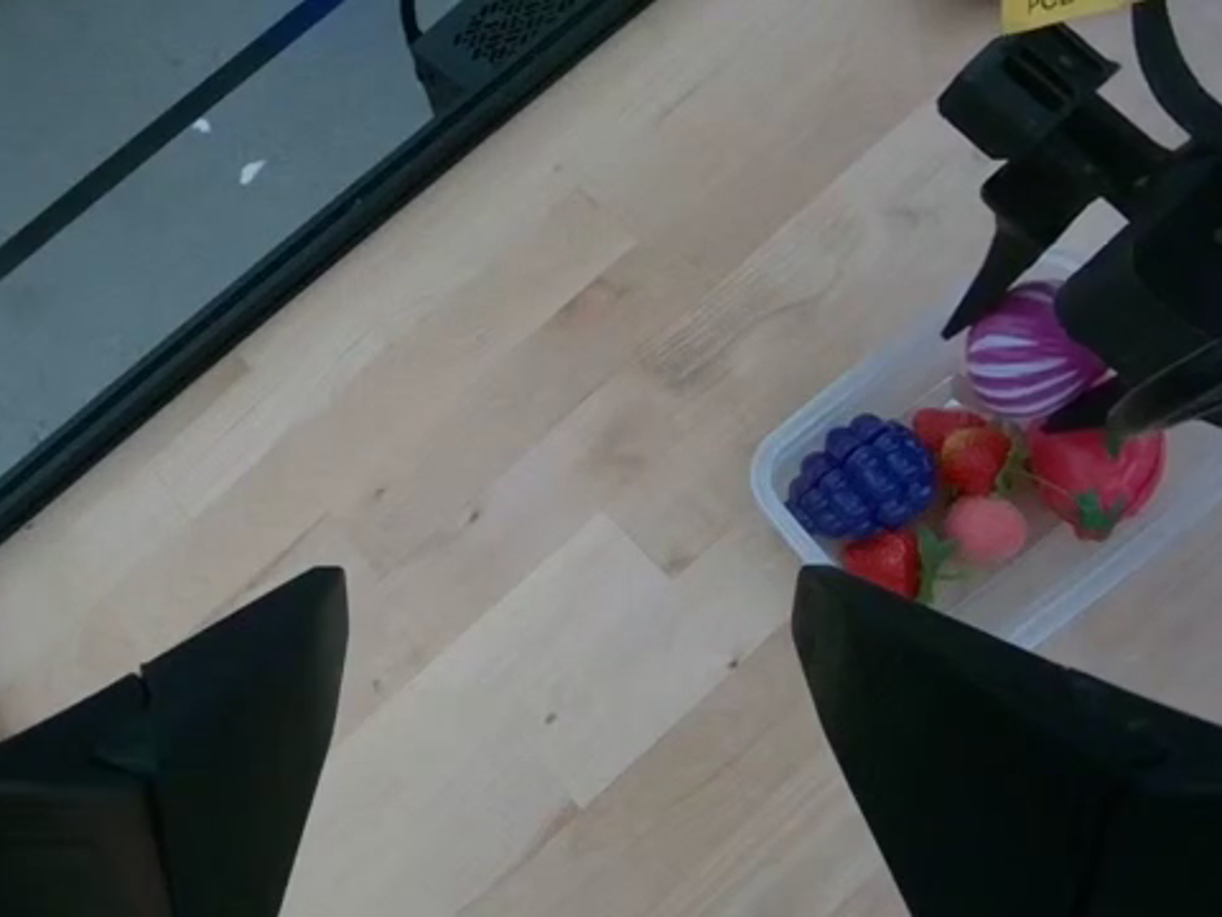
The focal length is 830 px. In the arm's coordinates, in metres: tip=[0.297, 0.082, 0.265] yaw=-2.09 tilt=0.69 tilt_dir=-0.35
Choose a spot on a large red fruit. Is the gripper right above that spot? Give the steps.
Large red fruit: at (1098, 482)
Spot straight below the gripper: (610, 708)
Error right in the picture ≈ 0.194 m
Error up in the picture ≈ 0.081 m
Picture right, in the arm's axes = (cos(yaw), sin(yaw)) = (cos(-2.09), sin(-2.09)) = (-0.496, -0.868)
Picture up, in the arm's axes = (-sin(yaw), cos(yaw)) = (0.868, -0.496)
Move = error right × picture right + error up × picture up = 0.194 × (-0.496, -0.868) + 0.081 × (0.868, -0.496) = (-0.026, -0.209) m
Target = tip + move = (0.297, 0.082) + (-0.026, -0.209) = (0.271, -0.127) m
Length of the move = √((-0.026)² + (-0.209)²) = 0.211 m
Lined up (within 0.02 m)? 0.211 ≥ 0.02, so no
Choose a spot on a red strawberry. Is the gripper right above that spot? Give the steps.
Red strawberry: at (973, 454)
Spot straight below the gripper: (610, 708)
Error right in the picture ≈ 0.151 m
Error up in the picture ≈ 0.096 m
Picture right, in the arm's axes = (cos(yaw), sin(yaw)) = (cos(-2.09), sin(-2.09)) = (-0.496, -0.868)
Picture up, in the arm's axes = (-sin(yaw), cos(yaw)) = (0.868, -0.496)
Move = error right × picture right + error up × picture up = 0.151 × (-0.496, -0.868) + 0.096 × (0.868, -0.496) = (0.008, -0.179) m
Target = tip + move = (0.297, 0.082) + (0.008, -0.179) = (0.305, -0.097) m
Length of the move = √(0.008² + (-0.179)²) = 0.179 m
Lined up (within 0.02 m)? 0.179 ≥ 0.02, so no
